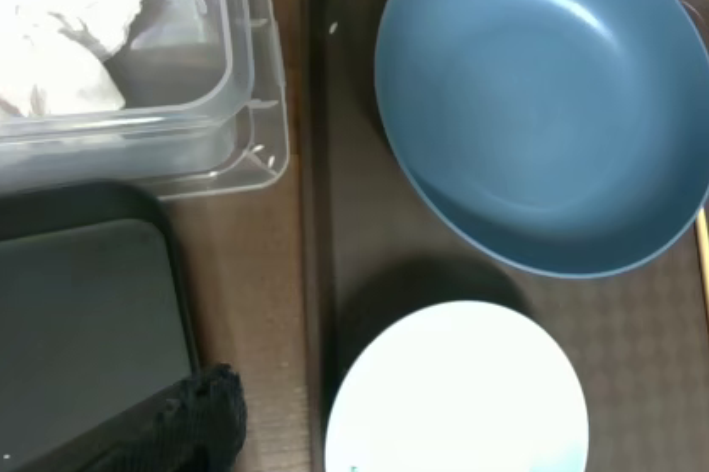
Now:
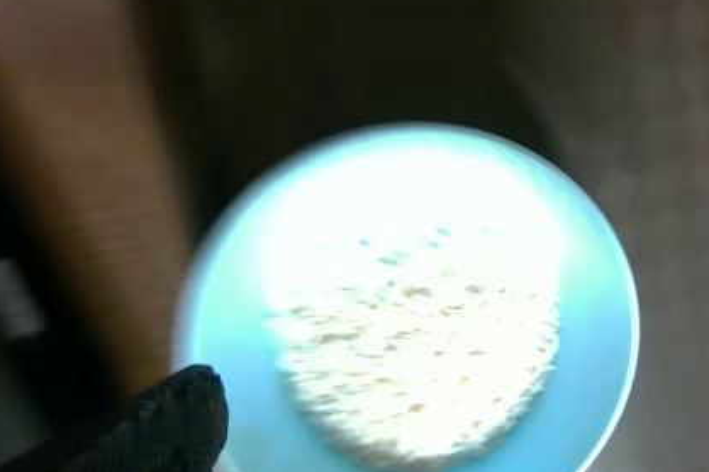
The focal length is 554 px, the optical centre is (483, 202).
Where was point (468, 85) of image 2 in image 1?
[484, 281]
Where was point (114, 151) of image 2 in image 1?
[265, 302]
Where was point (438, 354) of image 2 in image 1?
[455, 458]
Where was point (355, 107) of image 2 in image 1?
[416, 288]
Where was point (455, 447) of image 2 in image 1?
out of view
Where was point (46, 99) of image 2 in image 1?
[232, 265]
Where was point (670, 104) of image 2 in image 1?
[601, 303]
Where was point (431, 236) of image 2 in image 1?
[459, 374]
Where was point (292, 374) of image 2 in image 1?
[358, 465]
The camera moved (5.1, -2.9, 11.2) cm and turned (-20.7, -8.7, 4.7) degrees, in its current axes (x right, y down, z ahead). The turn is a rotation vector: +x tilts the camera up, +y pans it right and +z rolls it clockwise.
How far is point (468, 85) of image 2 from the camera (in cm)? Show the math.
Same point in image 1: (484, 281)
Lens distortion: small
Corrected for the turn = (484, 281) rotated by (20.7, 8.7, -4.7) degrees = (569, 74)
Disparity in x = 569 - 468 = 101 px
Pixels from centre = 569 - 483 = 86 px
Depth = (focal length * move right - pixels from centre * move ahead) / disparity = (554 * 5.1 - 86 * 11.2) / 101 = (2825.4 - 963.2) / 101 = 1862.2 / 101 = 18.4 cm
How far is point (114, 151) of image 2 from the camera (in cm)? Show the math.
Same point in image 1: (265, 302)
Lens distortion: small
Corrected for the turn = (265, 302) rotated by (20.7, 8.7, -4.7) degrees = (359, 113)
Disparity in x = 359 - 114 = 245 px
Pixels from centre = 359 - 483 = -124 px
Depth = (focal length * move right - pixels from centre * move ahead) / disparity = (554 * 5.1 - (-124) * 11.2) / 245 = (2825.4 - (-1388.8)) / 245 = 4214.2 / 245 = 17.2 cm
